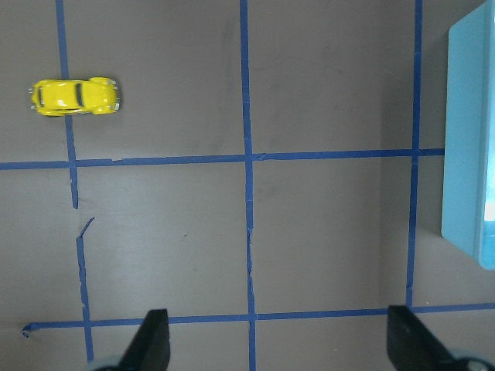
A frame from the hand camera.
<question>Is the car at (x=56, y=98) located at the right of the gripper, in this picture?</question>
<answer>Nope.</answer>
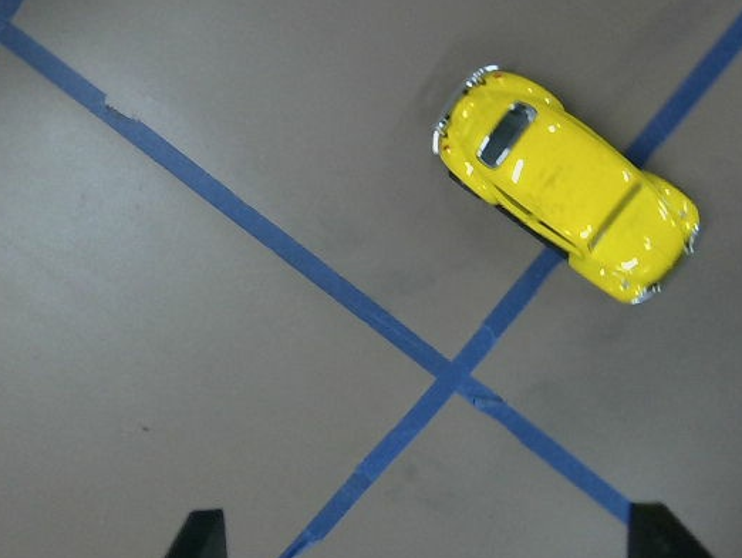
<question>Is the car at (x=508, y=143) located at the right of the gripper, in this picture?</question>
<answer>Yep.</answer>
